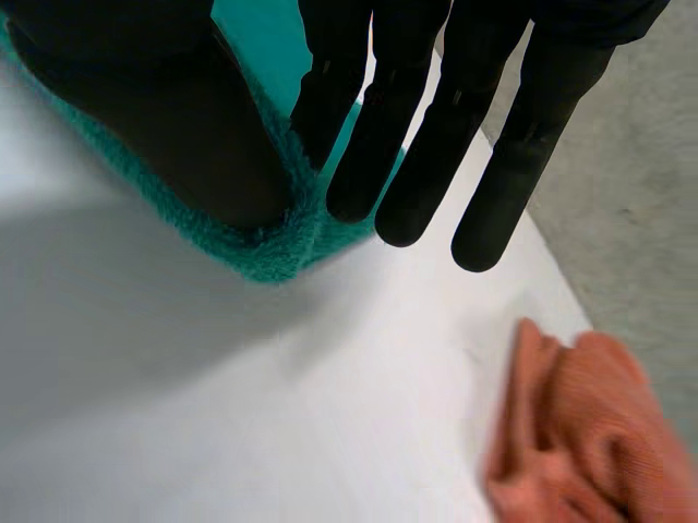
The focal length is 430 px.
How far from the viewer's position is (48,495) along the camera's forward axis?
11.2 centimetres

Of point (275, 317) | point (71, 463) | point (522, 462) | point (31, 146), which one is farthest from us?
point (522, 462)

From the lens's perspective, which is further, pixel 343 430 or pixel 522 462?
pixel 522 462

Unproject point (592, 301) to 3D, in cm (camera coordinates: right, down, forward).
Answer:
(35.5, 6.2, 61.2)

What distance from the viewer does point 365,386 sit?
0.21 metres

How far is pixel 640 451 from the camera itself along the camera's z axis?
0.24 m

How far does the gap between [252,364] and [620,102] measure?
0.58 meters

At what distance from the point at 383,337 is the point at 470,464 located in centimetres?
9.2

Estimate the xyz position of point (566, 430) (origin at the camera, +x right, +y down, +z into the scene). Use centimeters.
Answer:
(13.4, 10.5, 25.7)

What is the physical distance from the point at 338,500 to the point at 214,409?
2.63 inches

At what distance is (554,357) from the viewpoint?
356 millimetres

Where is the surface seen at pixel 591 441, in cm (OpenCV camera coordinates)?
(14.3, 10.7, 24.7)

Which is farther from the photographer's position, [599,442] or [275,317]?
[599,442]

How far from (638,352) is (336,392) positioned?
0.58 meters

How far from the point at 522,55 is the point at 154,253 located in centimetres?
59.4

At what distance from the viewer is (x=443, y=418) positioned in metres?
0.25

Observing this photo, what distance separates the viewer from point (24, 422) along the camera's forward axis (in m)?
0.12

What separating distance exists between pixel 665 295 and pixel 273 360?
1.949 ft

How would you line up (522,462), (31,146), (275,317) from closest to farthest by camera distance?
(31,146), (275,317), (522,462)

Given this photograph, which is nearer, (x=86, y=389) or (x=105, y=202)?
(x=86, y=389)

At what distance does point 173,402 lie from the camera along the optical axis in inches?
5.69

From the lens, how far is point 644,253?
56.4 cm

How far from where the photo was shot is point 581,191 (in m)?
0.59
